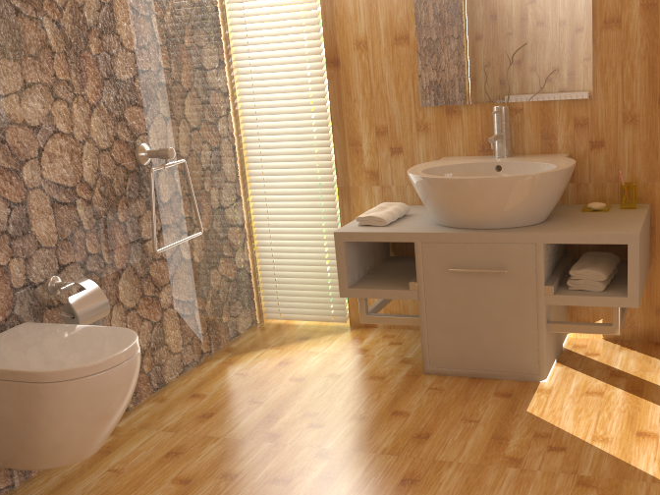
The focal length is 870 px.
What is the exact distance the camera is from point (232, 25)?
12.7 feet

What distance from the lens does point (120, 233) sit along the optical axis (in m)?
3.22

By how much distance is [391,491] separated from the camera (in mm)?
2519

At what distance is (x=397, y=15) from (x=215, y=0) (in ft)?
2.62

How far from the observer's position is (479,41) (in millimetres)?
3464

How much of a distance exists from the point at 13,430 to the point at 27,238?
66 cm

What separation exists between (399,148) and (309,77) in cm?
50

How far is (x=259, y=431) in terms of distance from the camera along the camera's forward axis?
3.01 m

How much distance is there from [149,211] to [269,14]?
1.04 metres

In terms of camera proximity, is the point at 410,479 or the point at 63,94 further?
the point at 63,94

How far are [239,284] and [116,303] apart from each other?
88 cm

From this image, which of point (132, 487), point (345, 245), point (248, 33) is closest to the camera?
point (132, 487)

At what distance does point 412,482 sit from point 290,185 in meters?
1.78

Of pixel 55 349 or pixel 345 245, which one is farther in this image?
pixel 345 245

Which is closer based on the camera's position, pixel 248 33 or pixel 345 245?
pixel 345 245

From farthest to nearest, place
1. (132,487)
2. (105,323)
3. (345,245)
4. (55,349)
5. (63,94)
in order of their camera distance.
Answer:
(345,245), (105,323), (63,94), (132,487), (55,349)

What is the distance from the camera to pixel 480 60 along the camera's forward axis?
348cm

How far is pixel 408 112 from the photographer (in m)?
3.66

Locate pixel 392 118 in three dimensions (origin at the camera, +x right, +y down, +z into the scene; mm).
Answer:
(264, -542, 3695)

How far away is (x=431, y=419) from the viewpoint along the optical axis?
2.97 metres

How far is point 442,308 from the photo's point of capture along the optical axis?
328 cm

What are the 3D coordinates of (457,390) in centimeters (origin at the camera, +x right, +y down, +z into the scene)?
(47, 53, 319)

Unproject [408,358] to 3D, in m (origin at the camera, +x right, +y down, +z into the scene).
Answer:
(0.32, 0.46, 3.55)
